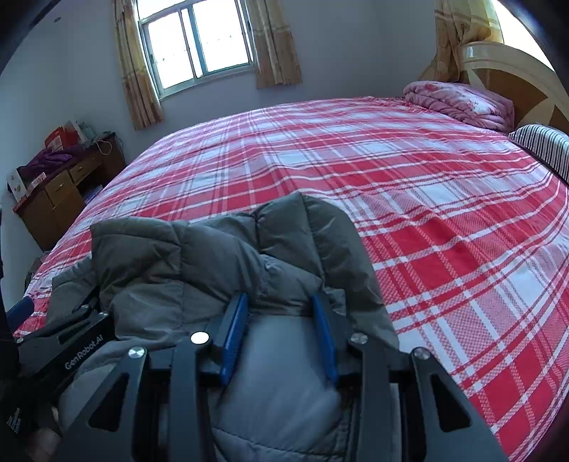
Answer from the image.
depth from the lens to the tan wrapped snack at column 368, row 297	no tan wrapped snack in this image
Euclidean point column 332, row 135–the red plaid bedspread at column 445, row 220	33.4 cm
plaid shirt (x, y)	no plaid shirt in this image
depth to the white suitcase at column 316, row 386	not in this picture
